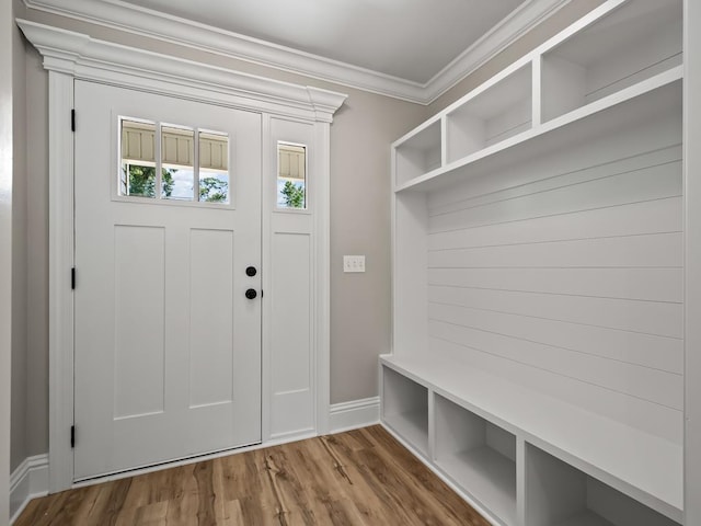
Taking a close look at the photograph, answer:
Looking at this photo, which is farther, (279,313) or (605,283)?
(279,313)

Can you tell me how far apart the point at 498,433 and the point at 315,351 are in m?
1.17

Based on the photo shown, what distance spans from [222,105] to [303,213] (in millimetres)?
778

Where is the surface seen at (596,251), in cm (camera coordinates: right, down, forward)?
(106, -5, 153)

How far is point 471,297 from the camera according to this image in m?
2.21

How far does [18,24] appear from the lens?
5.34 feet

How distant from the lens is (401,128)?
263 centimetres

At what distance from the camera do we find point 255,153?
217 cm

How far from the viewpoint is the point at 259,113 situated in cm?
218

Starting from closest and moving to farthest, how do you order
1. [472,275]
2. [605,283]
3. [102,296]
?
[605,283]
[102,296]
[472,275]

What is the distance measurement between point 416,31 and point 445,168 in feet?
2.72

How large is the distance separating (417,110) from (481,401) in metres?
2.09

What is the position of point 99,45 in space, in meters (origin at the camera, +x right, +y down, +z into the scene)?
(-1.27, -1.10, 1.80)

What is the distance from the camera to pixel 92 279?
5.98 ft

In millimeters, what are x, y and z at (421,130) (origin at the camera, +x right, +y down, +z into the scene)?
(441, -824, 2225)

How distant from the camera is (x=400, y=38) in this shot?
2129 mm

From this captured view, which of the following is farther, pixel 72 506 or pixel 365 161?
pixel 365 161

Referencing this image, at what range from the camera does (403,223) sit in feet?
8.36

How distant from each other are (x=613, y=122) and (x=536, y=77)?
1.14 feet

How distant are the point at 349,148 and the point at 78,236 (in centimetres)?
165

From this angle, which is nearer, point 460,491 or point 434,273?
point 460,491

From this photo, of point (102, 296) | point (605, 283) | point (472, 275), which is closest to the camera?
point (605, 283)

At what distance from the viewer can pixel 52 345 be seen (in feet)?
5.69
